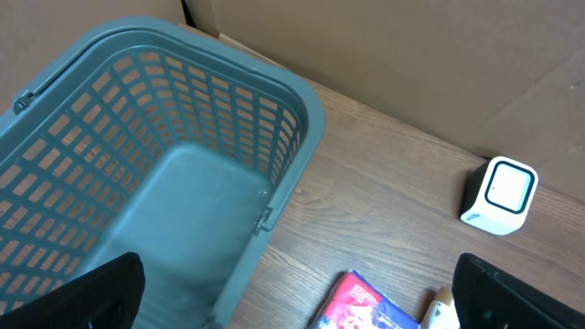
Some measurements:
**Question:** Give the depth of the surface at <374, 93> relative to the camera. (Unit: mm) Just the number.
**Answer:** 657

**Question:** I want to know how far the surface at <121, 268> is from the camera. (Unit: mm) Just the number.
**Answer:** 83

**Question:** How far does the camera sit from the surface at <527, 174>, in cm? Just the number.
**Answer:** 53.4

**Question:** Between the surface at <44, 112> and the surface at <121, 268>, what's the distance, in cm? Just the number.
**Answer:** 35.5

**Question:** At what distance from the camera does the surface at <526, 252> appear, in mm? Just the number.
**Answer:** 564

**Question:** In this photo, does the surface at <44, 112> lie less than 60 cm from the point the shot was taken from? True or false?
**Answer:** True.

